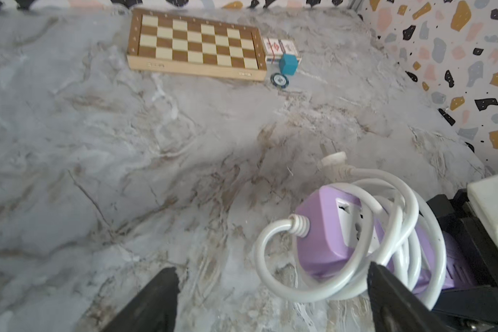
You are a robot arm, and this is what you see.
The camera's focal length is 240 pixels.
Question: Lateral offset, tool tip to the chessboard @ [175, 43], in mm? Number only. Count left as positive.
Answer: 173

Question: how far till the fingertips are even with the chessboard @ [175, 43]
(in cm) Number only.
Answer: 39.3

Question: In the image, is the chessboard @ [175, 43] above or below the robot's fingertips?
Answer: above

